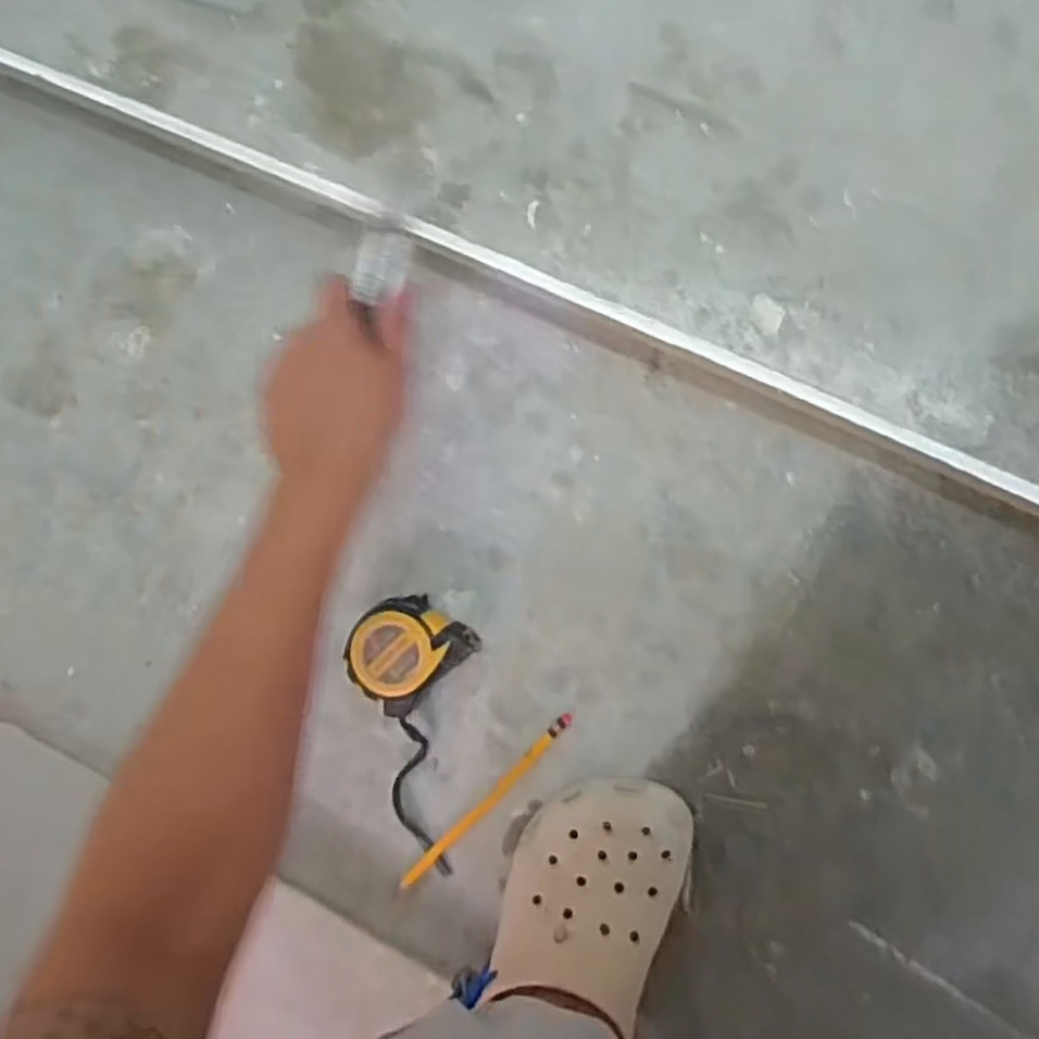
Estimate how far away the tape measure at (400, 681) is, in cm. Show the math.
Edges: (458, 621), (408, 831)
Real size across the view ≈ 15.2 cm
Size in the image = √((458 - 408)² + (831 - 621)²) = 216 px
Focal length ≈ 860 px
Distance from the camera = focal length × real size / size in the image = 860 × 15.2 / 216 = 60.5 cm
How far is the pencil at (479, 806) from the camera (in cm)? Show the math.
Edges: (572, 716), (402, 889)
Real size across the view ≈ 17.2 cm
Size in the image = √((572 - 402)² + (889 - 716)²) = 243 px
Distance from the camera = focal length × real size / size in the image = 860 × 17.2 / 243 = 60.9 cm
